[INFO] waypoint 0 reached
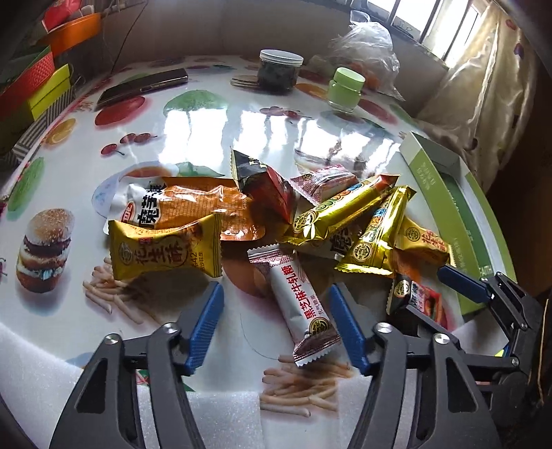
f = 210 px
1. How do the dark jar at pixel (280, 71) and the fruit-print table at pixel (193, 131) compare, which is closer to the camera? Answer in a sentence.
From the camera's viewpoint, the closer of the dark jar at pixel (280, 71) and the fruit-print table at pixel (193, 131) is the fruit-print table.
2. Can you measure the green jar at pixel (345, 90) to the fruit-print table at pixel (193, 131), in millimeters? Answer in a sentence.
The green jar at pixel (345, 90) and the fruit-print table at pixel (193, 131) are 232 mm apart.
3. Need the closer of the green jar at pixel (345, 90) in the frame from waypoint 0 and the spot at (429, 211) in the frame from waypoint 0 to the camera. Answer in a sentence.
Looking at the green jar at pixel (345, 90) in the frame from waypoint 0 and the spot at (429, 211) in the frame from waypoint 0, the camera sits closer to the spot at (429, 211) in the frame from waypoint 0.
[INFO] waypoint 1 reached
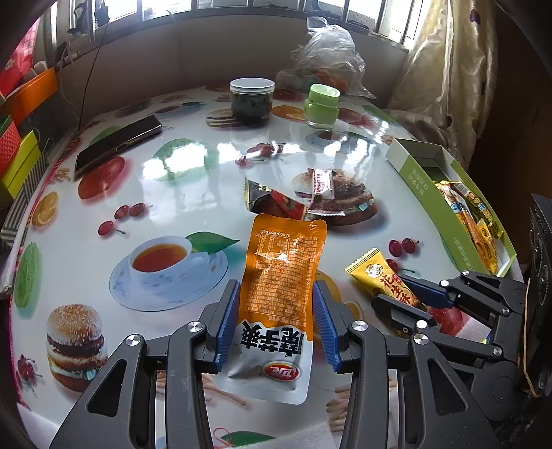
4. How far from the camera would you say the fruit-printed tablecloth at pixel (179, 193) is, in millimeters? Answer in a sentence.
Looking through the camera, the fruit-printed tablecloth at pixel (179, 193) is about 203 mm away.
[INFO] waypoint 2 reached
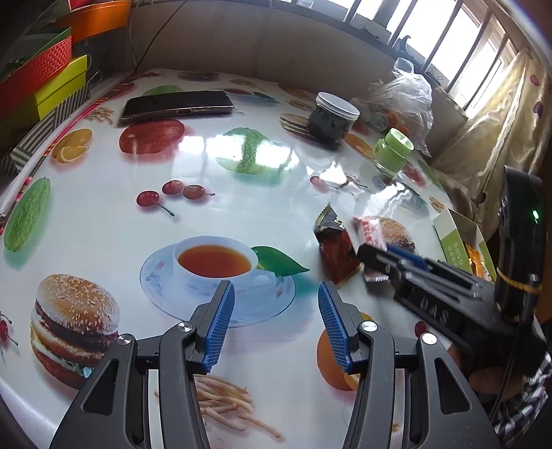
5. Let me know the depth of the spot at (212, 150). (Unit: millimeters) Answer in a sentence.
The depth of the spot at (212, 150) is 211 mm.
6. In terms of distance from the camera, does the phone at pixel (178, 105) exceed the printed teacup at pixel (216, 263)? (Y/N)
Y
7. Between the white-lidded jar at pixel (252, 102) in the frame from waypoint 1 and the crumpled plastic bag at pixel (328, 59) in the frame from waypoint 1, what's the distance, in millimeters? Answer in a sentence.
The distance of the white-lidded jar at pixel (252, 102) in the frame from waypoint 1 from the crumpled plastic bag at pixel (328, 59) in the frame from waypoint 1 is about 256 mm.
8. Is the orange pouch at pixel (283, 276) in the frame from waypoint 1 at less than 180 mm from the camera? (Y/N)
Y
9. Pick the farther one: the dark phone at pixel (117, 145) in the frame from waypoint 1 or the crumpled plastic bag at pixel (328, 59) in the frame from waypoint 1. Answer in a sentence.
Depth comparison of the dark phone at pixel (117, 145) in the frame from waypoint 1 and the crumpled plastic bag at pixel (328, 59) in the frame from waypoint 1: the farther is the crumpled plastic bag.
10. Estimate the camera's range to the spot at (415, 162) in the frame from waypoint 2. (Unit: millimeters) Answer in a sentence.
The spot at (415, 162) in the frame from waypoint 2 is at a depth of 396 mm.
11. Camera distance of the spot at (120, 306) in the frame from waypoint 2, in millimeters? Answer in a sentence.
The camera sees the spot at (120, 306) in the frame from waypoint 2 at a depth of 107 mm.
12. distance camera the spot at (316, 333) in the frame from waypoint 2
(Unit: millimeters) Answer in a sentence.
The spot at (316, 333) in the frame from waypoint 2 appears at a camera distance of 138 mm.
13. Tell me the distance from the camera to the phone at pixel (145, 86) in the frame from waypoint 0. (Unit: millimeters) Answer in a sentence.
The camera's distance to the phone at pixel (145, 86) in the frame from waypoint 0 comes out to 233 mm.
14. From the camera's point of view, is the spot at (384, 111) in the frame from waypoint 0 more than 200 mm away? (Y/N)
Y
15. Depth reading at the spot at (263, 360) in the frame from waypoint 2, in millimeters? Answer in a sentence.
From the lens, the spot at (263, 360) in the frame from waypoint 2 is about 119 mm away.
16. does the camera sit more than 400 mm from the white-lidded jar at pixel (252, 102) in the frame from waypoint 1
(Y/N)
N
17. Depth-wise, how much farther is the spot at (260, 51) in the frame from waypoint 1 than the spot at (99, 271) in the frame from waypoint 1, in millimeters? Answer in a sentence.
Subtracting the depth of the spot at (99, 271) in the frame from waypoint 1 from that of the spot at (260, 51) in the frame from waypoint 1 gives 258 mm.
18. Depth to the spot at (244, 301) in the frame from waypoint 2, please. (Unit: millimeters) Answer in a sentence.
The spot at (244, 301) in the frame from waypoint 2 lies at roughly 138 mm from the camera.
